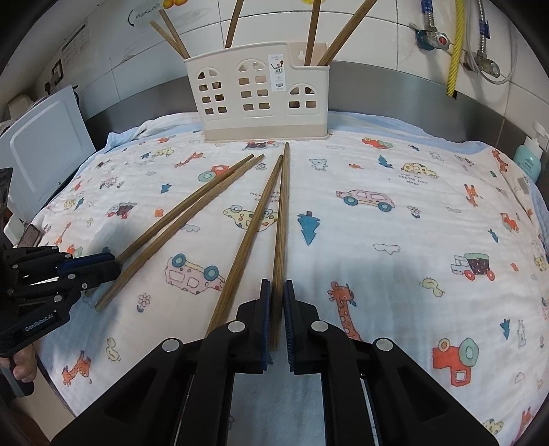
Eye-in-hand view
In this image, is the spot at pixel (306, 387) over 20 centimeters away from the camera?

no

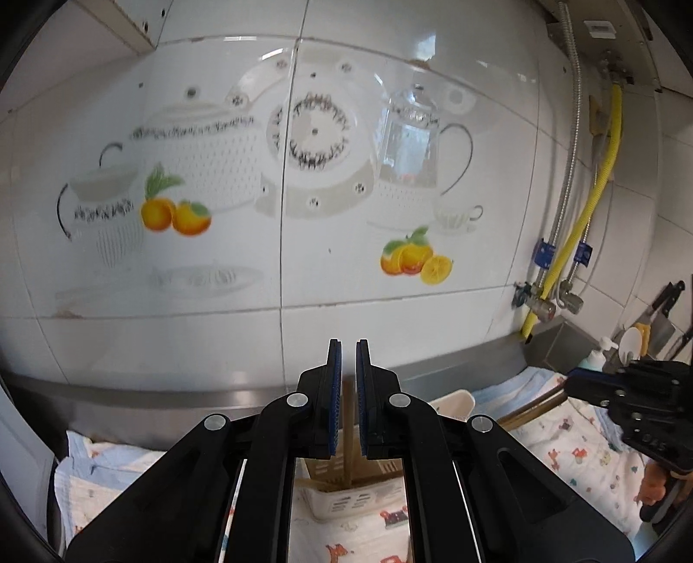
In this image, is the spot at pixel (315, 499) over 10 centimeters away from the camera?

yes

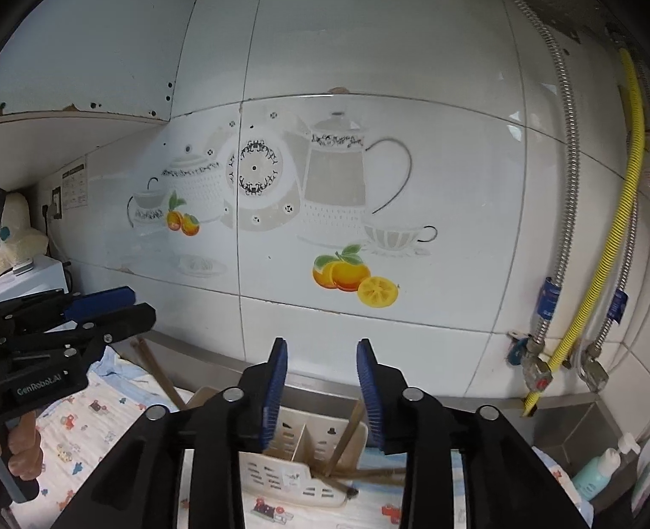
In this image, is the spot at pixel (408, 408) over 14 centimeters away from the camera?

no

